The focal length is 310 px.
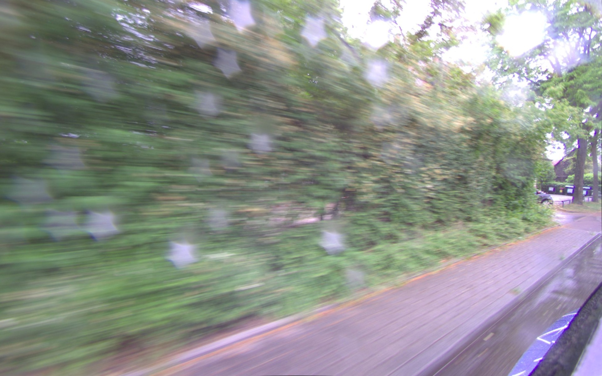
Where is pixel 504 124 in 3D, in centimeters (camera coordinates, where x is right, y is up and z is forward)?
(490, 136, 738)

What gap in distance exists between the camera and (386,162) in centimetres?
535

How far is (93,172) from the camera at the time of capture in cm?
248

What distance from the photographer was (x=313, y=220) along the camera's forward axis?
4.34 m

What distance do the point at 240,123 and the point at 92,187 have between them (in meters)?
1.40

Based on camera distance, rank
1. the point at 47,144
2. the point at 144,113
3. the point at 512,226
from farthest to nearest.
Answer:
the point at 512,226 → the point at 144,113 → the point at 47,144

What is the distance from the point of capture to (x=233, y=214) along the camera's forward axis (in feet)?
10.9

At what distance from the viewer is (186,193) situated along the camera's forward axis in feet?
9.73

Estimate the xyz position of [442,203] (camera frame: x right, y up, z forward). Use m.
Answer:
(3.18, -0.41, 6.79)

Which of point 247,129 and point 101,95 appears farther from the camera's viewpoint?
point 247,129

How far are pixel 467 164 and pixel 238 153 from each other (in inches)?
243

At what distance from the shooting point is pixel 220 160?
125 inches

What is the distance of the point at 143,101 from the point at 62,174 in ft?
2.64

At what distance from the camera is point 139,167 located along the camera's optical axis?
2673 millimetres

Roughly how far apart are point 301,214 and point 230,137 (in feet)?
5.00

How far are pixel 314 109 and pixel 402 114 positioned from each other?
2.13 metres

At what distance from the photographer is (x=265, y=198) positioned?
3504 millimetres

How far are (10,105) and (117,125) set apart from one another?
0.65 metres

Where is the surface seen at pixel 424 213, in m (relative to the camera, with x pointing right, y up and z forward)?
(2.52, -0.55, 6.18)

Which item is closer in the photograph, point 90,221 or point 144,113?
point 90,221

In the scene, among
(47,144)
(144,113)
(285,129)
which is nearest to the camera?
(47,144)

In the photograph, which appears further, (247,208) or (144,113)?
(247,208)

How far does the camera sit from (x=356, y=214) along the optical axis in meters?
4.90
